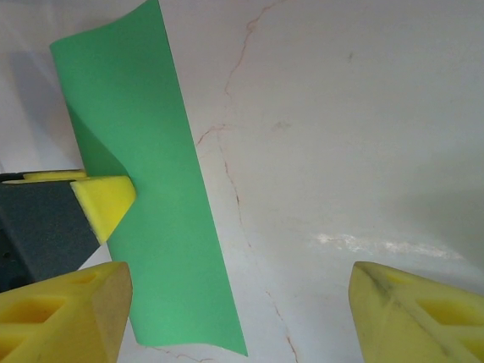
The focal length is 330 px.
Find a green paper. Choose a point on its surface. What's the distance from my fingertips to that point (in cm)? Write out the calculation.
Where the fingertips would meet: pixel (240, 278), depth ~ 9.4 cm
Green paper: pixel (116, 71), depth ~ 19.8 cm
Ahead = object depth - fingertip depth = 19.8 - 9.4 = 10.4 cm
Right of the fingertips ~ -7.3 cm
Down from the fingertips ~ -8.6 cm
Straight-line distance = sqrt(ahead**2 + right**2 + down**2) = sqrt(10.4**2 + (-7.3)**2 + (-8.6)**2) = 15.3 cm
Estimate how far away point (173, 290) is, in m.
0.206
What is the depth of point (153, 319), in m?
0.233
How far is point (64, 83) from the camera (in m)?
0.245
